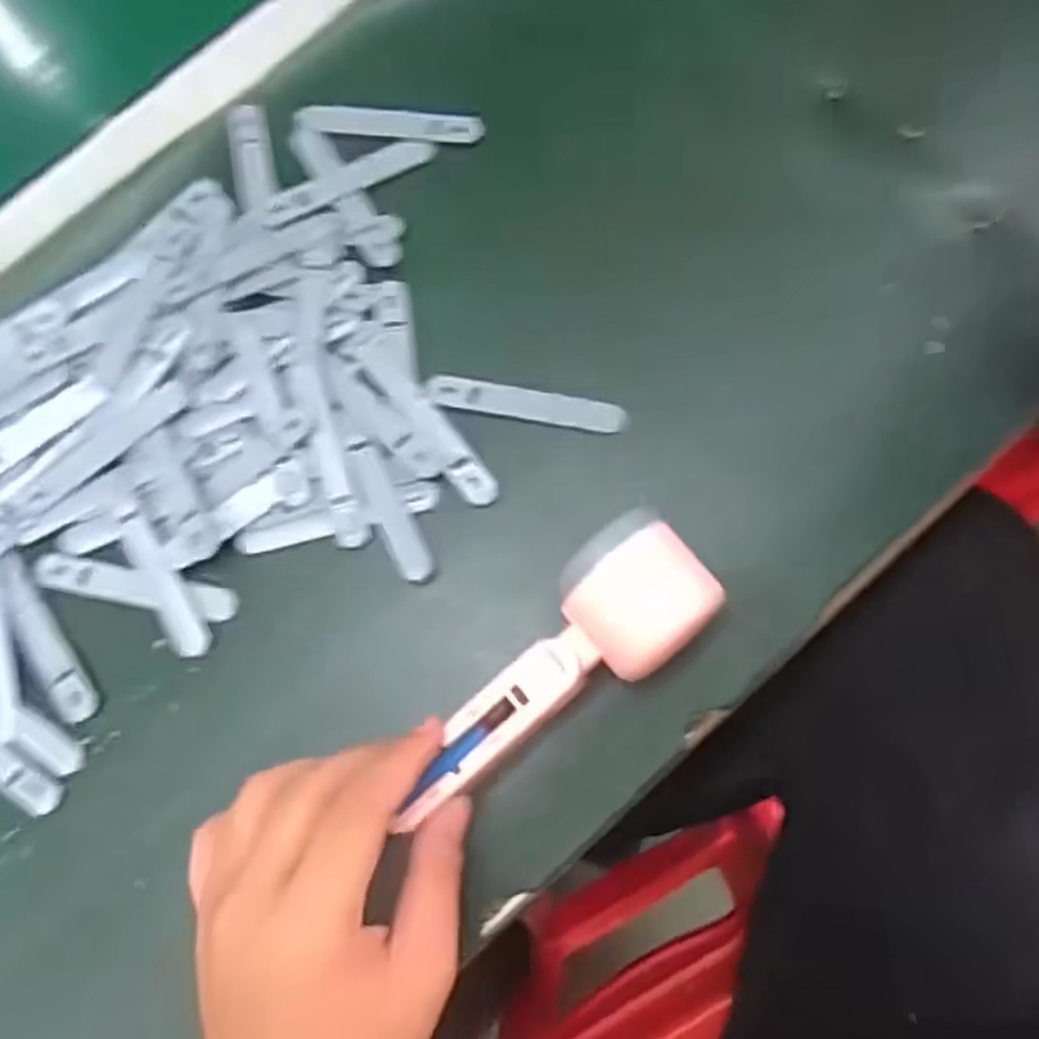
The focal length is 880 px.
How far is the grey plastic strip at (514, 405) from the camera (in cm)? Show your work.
Edge pixels: (426, 389), (626, 422)
True span: about 9.7 cm
Apparent span = sqrt((626 - 426)^2 + (422 - 389)^2) = 203 px
Distance from the camera = focal length * true span / apparent span = 880 * 9.7 / 203 = 42.0 cm
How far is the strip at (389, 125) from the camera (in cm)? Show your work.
Edge pixels: (293, 117), (484, 133)
True span: about 10.0 cm
Apparent span = sqrt((484 - 293)^2 + (133 - 117)^2) = 192 px
Distance from the camera = focal length * true span / apparent span = 880 * 10.0 / 192 = 45.8 cm
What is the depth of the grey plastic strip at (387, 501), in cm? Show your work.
Edge pixels: (356, 447), (425, 582)
True span: about 7.1 cm
Apparent span = sqrt((425 - 356)^2 + (582 - 447)^2) = 152 px
Distance from the camera = focal length * true span / apparent span = 880 * 7.1 / 152 = 41.1 cm
